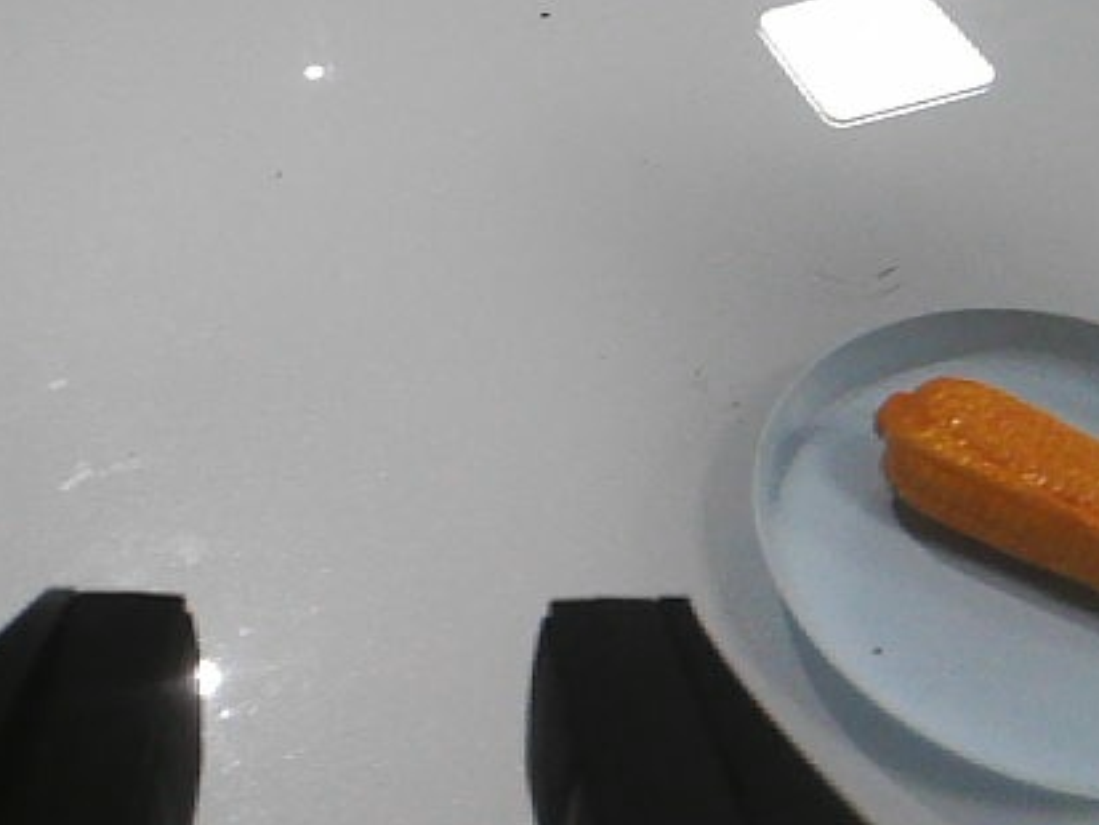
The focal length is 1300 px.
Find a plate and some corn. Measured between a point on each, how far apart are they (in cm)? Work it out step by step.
Plate: at (1020, 671), depth ~ 41.1 cm
Corn: at (980, 459), depth ~ 41.5 cm
Difference across the image ~ 6.7 cm
Depth difference = 41.5 - 41.1 = 0.4 cm
Straight-line distance = sqrt(difference across the image**2 + depth difference**2) = sqrt(6.7**2 + 0.4**2) = 6.7 cm
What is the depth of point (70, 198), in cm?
59.7
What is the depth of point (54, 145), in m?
0.623
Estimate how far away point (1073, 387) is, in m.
0.478
